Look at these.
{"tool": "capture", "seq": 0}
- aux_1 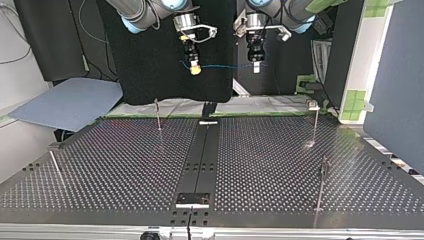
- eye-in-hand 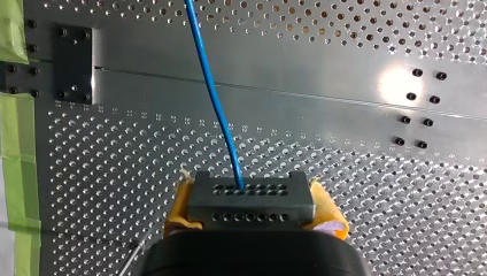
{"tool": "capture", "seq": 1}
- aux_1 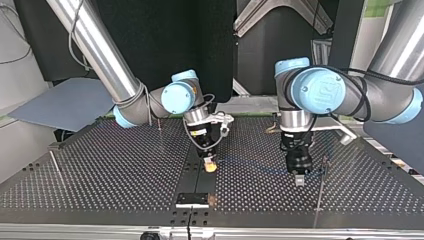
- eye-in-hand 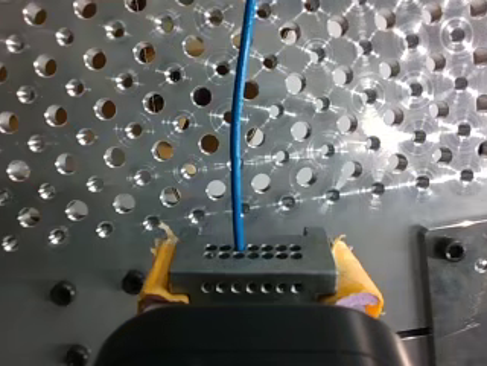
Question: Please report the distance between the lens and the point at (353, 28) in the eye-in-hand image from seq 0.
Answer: 42.8 centimetres, roughly.

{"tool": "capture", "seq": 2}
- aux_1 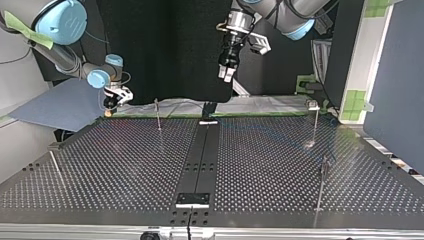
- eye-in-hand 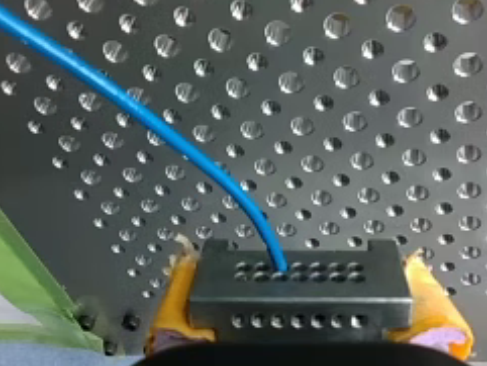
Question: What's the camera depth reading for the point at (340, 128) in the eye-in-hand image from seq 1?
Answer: Close to 19.9 centimetres.

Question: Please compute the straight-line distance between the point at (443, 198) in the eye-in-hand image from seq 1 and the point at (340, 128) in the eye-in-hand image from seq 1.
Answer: Best guess: 5.7 centimetres.

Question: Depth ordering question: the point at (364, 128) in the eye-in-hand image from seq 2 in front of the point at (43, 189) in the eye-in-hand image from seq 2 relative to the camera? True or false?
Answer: true

